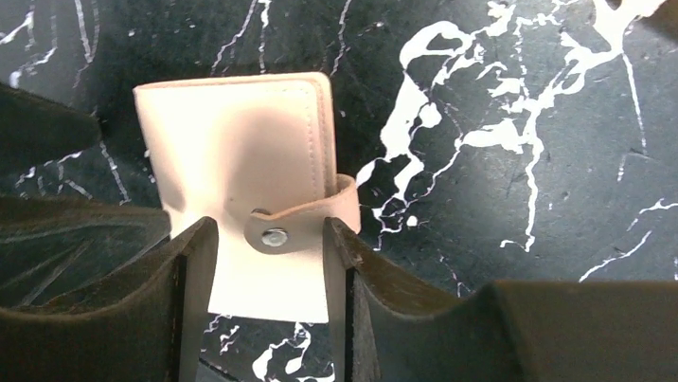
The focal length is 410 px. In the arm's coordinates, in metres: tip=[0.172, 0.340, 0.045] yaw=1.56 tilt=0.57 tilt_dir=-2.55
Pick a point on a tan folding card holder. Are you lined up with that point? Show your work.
Tan folding card holder: pixel (239, 131)
Spot straight below the gripper: (271, 220)
Offset right in the image ≈ -0.013 m
Offset up in the image ≈ 0.032 m
Image right, in the arm's axes = (cos(yaw), sin(yaw)) = (cos(1.56), sin(1.56)) = (0.011, 1.000)
Image up, in the arm's axes = (-sin(yaw), cos(yaw)) = (-1.000, 0.011)
Move = offset right * image right + offset up * image up = -0.013 * (0.011, 1.000) + 0.032 * (-1.000, 0.011) = (-0.032, -0.013) m
Goal = tip + move = (0.172, 0.340) + (-0.032, -0.013) = (0.140, 0.327) m
Length of the move = sqrt((-0.032)^2 + (-0.013)^2) = 0.035 m
Lined up (within 0.02 m)? 0.035 >= 0.02, so no
